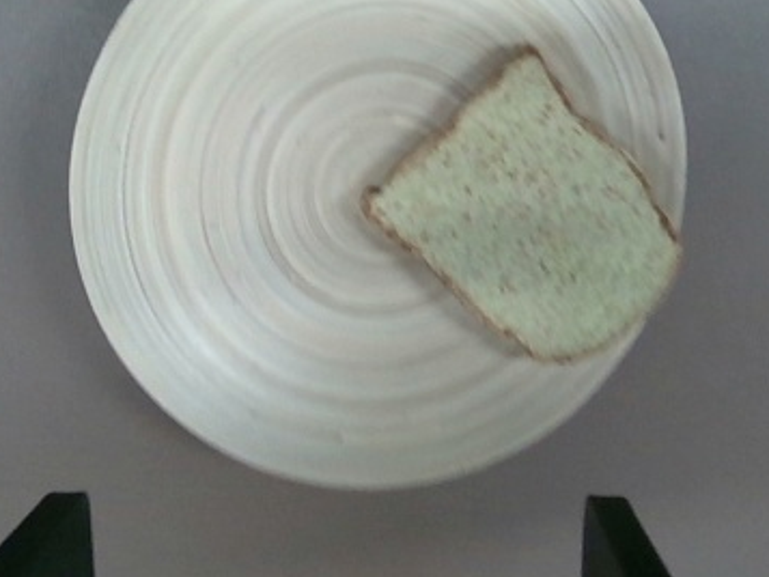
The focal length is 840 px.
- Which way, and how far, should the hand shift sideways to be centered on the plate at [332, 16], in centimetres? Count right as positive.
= -1.8
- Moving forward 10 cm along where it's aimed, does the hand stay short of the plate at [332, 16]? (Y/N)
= Y.
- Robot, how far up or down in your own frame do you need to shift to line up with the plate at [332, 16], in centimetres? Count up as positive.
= 14.3
